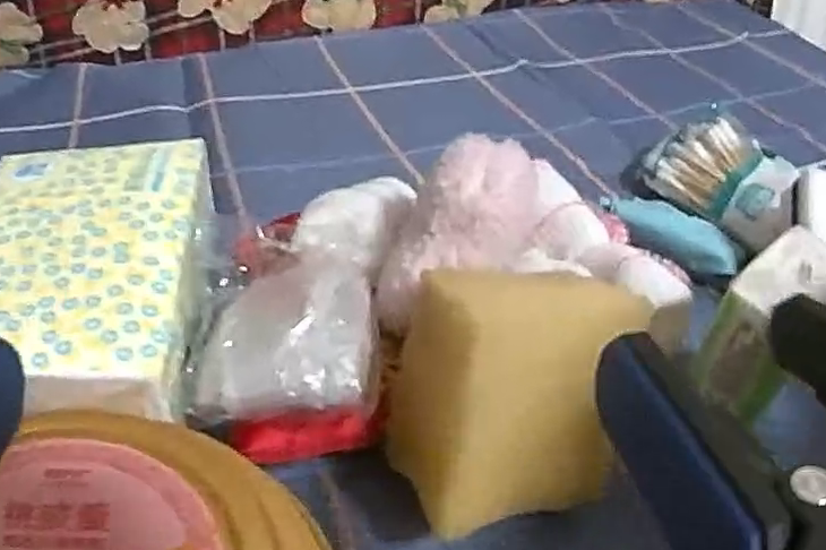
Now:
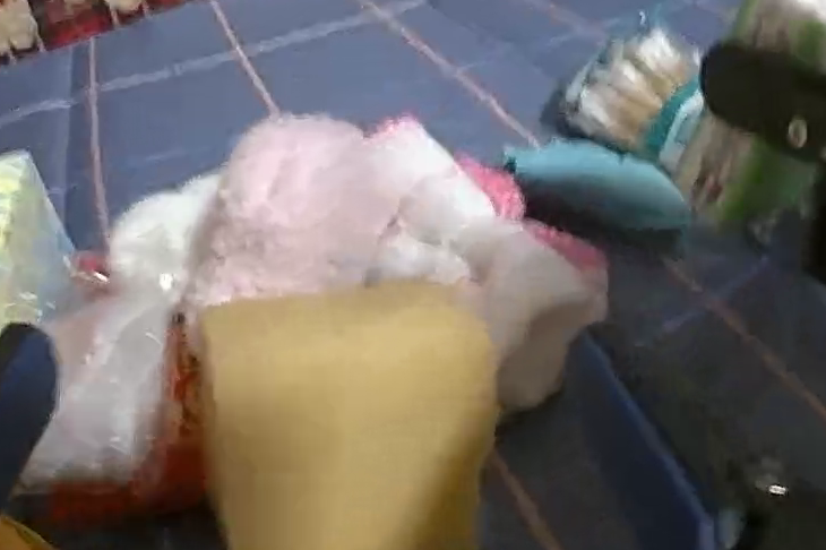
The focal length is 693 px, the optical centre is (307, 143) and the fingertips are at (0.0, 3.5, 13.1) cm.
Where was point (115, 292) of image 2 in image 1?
[315, 261]
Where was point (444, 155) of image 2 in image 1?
[571, 189]
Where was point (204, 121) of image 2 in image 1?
[322, 142]
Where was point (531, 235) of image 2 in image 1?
[645, 257]
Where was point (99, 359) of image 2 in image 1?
[318, 309]
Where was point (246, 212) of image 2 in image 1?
[462, 198]
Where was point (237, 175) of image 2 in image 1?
[454, 170]
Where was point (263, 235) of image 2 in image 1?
[474, 219]
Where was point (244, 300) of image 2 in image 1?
[455, 269]
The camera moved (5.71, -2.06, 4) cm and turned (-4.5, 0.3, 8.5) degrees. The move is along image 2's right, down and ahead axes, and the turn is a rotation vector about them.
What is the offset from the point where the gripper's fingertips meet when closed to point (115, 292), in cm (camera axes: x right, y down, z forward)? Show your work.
In image 1: (315, 261)
Lens distortion: small
Corrected for the turn = (315, 261) rotated by (4.5, -0.3, -8.5) degrees = (324, 204)
Parallax in x = 324 - 115 = 209 px
Pixels from centre = 324 - 307 = 17 px
Depth = (focal length * move right - pixels from centre * move ahead) / parallax = (693 * 5.71 - 17 * 4) / 209 = (3957.03 - 68) / 209 = 3889.03 / 209 = 18.6 cm
Right of the camera: about -5.4 cm
Down from the camera: about 4.2 cm
From the fingertips = (right, down, depth) - fingertips = (-5.4, 4.2, 18.6) - (0.0, 3.5, 13.1) = (-5.4, 0.7, 5.5) cm
Would closing now pinch that exact spot? no
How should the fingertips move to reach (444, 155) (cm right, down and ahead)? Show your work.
In image 1: (571, 189)
Lens distortion: too large to triangulate
Estimated depth: about 20.8 cm
Right of the camera = (x - centre x) * depth / focal length = (444 - 307) * 20.8 / 693 = 4.1 cm
Down from the camera = (y - centre y) * depth / focal length = (155 - 143) * 20.8 / 693 = 0.4 cm
From the fingertips = (right, down, depth) - fingertips = (4.1, 0.4, 20.8) - (0.0, 3.5, 13.1) = (4.1, -3.1, 7.7) cm
Would closing now pinch that exact spot? no
